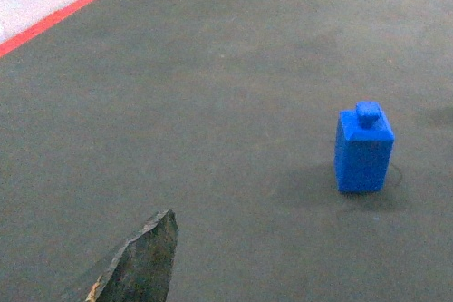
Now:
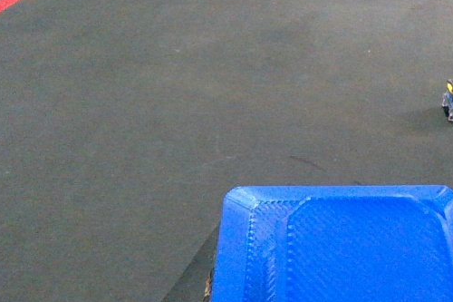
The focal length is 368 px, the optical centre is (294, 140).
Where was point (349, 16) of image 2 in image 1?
[370, 32]
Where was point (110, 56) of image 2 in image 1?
[163, 59]
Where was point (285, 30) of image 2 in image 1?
[315, 42]
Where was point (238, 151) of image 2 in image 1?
[285, 136]
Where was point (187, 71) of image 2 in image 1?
[233, 72]
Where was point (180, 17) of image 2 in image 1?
[220, 29]
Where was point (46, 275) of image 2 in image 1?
[138, 222]
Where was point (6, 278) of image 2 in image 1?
[107, 223]
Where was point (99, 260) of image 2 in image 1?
[179, 213]
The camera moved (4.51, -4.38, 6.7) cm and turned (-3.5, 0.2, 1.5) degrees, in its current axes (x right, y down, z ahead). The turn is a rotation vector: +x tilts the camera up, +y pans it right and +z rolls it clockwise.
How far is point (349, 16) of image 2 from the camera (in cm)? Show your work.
Match in image 1: (370, 32)
Lens distortion: small
Without the rotation = (370, 32) rotated by (3.5, -0.2, -1.5) degrees = (367, 5)
Disparity in x = 367 - 349 = 18 px
Pixels from centre = 367 - 294 = 73 px
Depth = (focal length × move right - pixels from centre × move ahead) / disparity = (368 × 4.51 - 73 × 6.7) / 18 = (1659.68 - 489.1) / 18 = 1170.58 / 18 = 65.0 cm
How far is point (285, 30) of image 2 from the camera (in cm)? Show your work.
Match in image 1: (315, 42)
Lens distortion: small
Without the rotation = (315, 42) rotated by (3.5, -0.2, -1.5) degrees = (311, 17)
Disparity in x = 311 - 285 = 26 px
Pixels from centre = 311 - 294 = 17 px
Depth = (focal length × move right - pixels from centre × move ahead) / disparity = (368 × 4.51 - 17 × 6.7) / 26 = (1659.68 - 113.9) / 26 = 1545.78 / 26 = 59.5 cm
